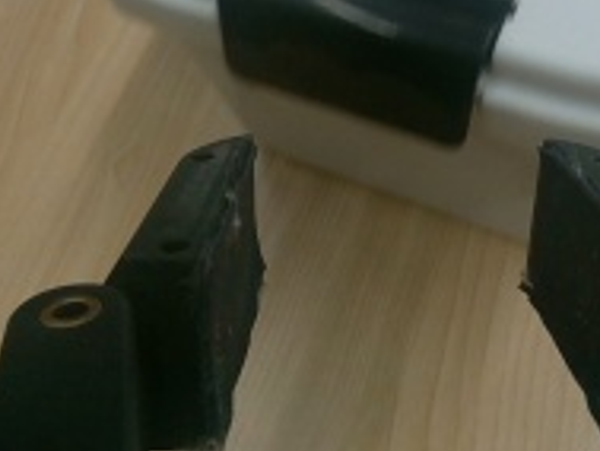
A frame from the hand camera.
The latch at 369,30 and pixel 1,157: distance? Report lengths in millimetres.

roughly 250 mm

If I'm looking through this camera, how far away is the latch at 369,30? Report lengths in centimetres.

roughly 15.9 cm

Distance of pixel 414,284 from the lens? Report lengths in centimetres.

roughly 27.9 cm

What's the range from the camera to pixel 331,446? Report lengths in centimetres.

roughly 26.6 cm

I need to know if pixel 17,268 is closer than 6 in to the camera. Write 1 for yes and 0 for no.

0

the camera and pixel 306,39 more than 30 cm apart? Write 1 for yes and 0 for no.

0

